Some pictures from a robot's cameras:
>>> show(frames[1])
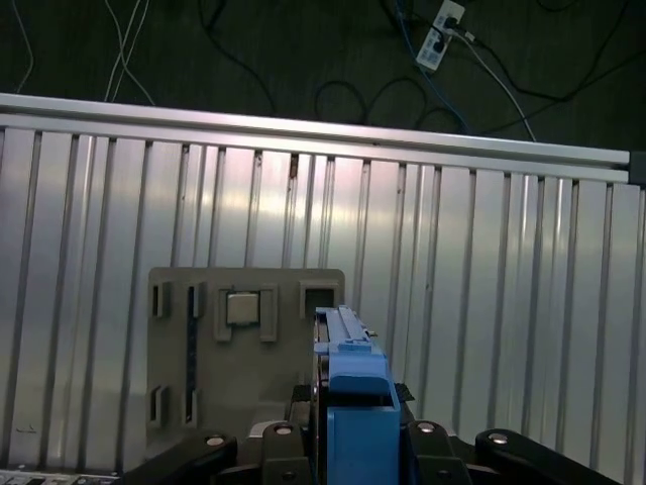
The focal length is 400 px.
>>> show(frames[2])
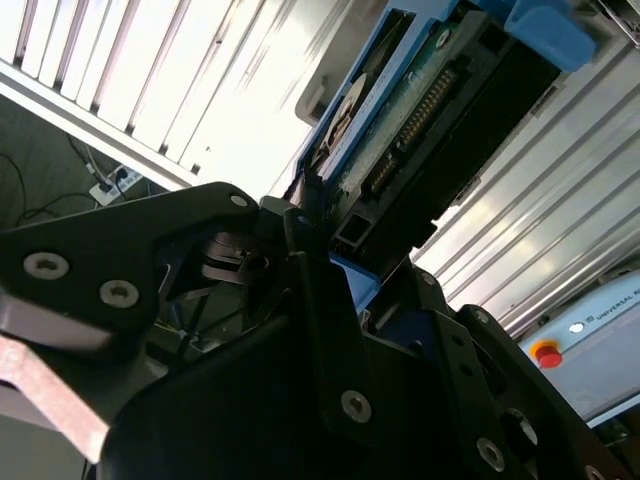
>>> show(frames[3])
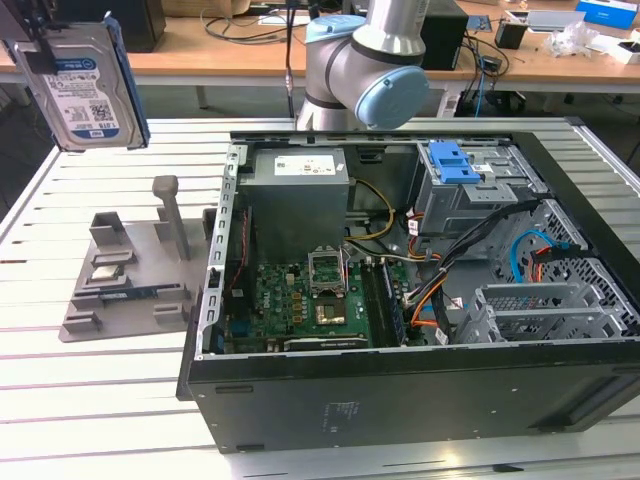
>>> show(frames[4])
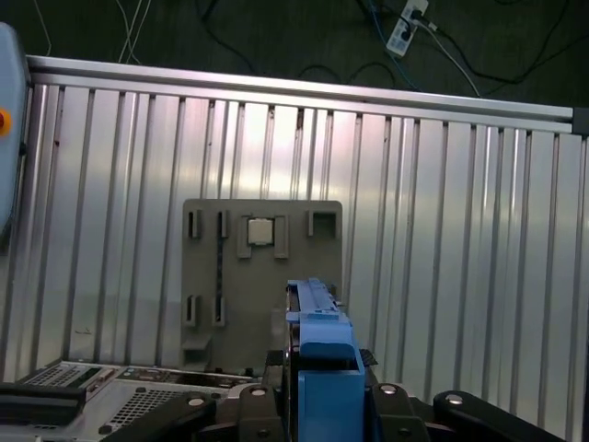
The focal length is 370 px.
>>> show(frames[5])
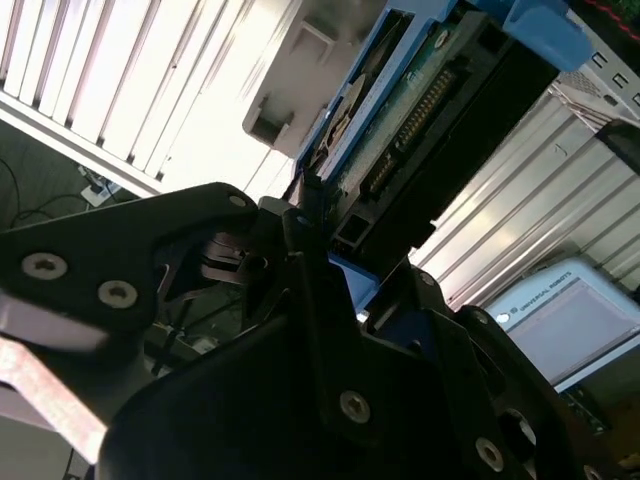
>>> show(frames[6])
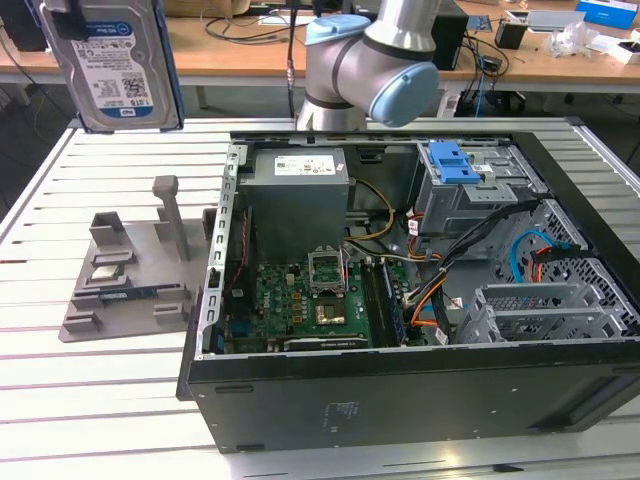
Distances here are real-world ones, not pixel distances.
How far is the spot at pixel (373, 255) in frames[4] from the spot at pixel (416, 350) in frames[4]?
About 13.8 centimetres

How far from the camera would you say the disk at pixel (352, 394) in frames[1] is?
About 11.6 centimetres

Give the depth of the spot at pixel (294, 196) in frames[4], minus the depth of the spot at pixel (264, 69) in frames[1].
-80.6 centimetres

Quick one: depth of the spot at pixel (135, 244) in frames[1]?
About 42.9 centimetres

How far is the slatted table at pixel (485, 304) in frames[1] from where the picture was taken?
About 43.8 centimetres

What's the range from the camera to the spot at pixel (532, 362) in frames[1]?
About 43.7 centimetres

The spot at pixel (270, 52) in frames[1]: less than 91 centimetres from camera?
No

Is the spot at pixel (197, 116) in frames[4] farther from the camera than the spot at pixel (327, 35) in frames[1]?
No

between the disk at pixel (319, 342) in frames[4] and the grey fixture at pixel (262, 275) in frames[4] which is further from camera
The grey fixture

